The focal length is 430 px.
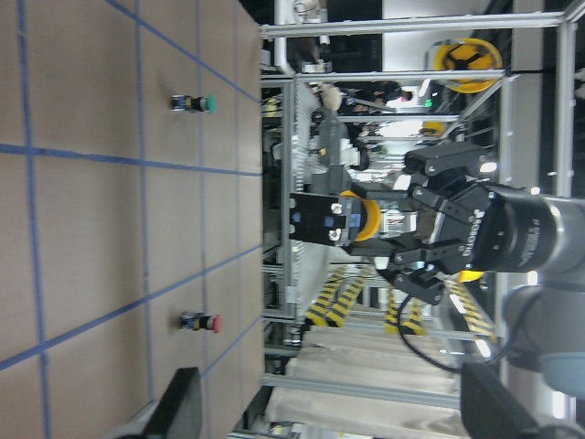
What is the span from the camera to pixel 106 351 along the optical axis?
2.091 feet

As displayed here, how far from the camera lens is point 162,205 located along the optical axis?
795mm

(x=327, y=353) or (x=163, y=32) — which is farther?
(x=327, y=353)

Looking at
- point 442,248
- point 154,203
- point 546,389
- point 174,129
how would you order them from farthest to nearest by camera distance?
1. point 174,129
2. point 154,203
3. point 546,389
4. point 442,248

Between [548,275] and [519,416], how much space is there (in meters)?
0.33

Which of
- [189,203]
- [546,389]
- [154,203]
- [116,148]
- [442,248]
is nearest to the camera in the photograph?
[442,248]

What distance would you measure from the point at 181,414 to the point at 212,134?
93.9cm

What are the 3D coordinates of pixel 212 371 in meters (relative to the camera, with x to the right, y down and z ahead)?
(-0.205, 0.360, 1.006)

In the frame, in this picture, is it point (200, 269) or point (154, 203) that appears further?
point (200, 269)

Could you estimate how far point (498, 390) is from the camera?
11.9 centimetres

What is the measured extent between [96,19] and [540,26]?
1.17 m

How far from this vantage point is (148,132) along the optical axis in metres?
0.74

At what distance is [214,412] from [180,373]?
0.99m

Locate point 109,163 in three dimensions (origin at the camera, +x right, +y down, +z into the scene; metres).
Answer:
(-0.284, -0.083, 0.637)

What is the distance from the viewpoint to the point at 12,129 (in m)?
0.47

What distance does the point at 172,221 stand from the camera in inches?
32.76

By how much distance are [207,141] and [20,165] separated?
1.698 feet

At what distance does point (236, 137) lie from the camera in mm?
1162

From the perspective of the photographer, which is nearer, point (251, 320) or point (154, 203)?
point (154, 203)

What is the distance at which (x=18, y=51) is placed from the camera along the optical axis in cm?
47.7

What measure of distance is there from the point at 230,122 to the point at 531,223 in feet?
2.91

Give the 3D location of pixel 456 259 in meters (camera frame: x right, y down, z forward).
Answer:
(0.124, 0.032, 0.338)

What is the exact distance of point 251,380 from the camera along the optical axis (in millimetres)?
1298
